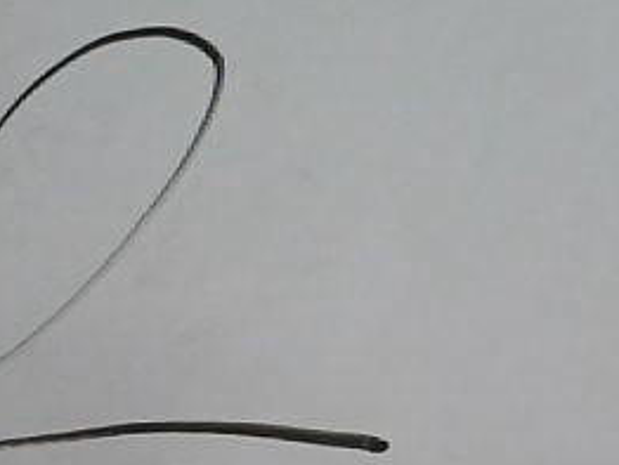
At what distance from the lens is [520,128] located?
0.309 meters

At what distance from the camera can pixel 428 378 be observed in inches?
11.76

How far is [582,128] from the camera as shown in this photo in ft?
0.983

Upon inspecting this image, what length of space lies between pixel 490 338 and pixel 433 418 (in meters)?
0.025

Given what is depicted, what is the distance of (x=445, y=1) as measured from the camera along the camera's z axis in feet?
1.099

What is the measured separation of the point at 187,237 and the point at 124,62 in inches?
2.83

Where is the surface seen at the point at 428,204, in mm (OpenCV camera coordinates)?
(33, -8, 316)

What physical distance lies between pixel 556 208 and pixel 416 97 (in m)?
0.057

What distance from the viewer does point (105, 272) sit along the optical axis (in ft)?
1.204

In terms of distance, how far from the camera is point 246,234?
34.4 centimetres

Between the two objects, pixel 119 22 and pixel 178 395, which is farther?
pixel 119 22

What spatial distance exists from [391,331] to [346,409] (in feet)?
0.079

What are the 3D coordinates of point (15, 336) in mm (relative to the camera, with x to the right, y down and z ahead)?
(-93, 34, 377)

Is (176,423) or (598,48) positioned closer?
(598,48)

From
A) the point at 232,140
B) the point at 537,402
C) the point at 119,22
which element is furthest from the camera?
the point at 119,22

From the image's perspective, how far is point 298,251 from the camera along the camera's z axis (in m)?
0.333

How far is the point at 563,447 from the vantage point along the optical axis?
0.274 m

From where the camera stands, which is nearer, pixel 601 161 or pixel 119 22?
pixel 601 161

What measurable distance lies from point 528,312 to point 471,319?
16mm

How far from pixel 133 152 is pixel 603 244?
0.529ft

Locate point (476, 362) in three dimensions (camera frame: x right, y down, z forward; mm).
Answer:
(43, 33, 293)

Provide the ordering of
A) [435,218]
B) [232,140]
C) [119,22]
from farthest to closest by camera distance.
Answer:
[119,22], [232,140], [435,218]

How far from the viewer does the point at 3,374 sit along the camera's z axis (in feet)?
1.227
